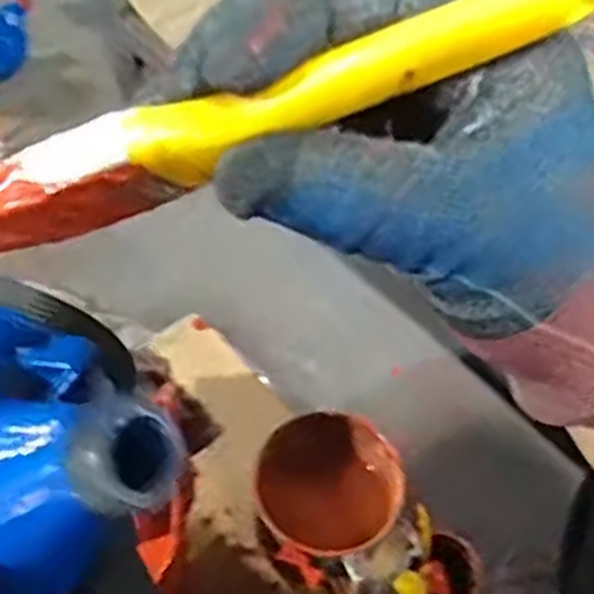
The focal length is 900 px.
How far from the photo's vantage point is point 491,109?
20.8 cm

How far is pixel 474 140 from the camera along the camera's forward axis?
20.9 centimetres

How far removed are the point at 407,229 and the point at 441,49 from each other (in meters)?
0.04

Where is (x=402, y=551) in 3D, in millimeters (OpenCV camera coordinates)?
(73, 176, 610)

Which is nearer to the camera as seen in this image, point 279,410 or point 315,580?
point 315,580

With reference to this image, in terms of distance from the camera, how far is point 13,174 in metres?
0.21

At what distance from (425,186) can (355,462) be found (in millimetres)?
422

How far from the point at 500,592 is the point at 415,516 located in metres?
0.17

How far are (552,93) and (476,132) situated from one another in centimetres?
1.9

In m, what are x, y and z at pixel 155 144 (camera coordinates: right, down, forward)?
(-0.031, -0.033, 0.201)

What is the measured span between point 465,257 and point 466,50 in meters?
0.05

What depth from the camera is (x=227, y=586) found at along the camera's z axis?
1.891 ft

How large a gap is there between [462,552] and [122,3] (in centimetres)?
78.8

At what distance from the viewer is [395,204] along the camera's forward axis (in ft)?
0.66

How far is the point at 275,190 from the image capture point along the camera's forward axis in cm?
20.1

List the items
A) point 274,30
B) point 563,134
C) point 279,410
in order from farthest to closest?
1. point 279,410
2. point 563,134
3. point 274,30

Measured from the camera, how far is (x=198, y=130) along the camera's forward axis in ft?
0.66

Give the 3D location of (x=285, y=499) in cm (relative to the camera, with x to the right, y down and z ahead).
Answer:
(-0.7, 12.9, 56.7)

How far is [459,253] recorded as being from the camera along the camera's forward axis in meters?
0.21

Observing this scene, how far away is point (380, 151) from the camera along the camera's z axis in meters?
0.20

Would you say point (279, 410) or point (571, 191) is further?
point (279, 410)

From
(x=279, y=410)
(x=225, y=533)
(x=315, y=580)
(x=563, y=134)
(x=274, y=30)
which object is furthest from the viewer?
(x=279, y=410)

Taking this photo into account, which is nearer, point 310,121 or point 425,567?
point 310,121
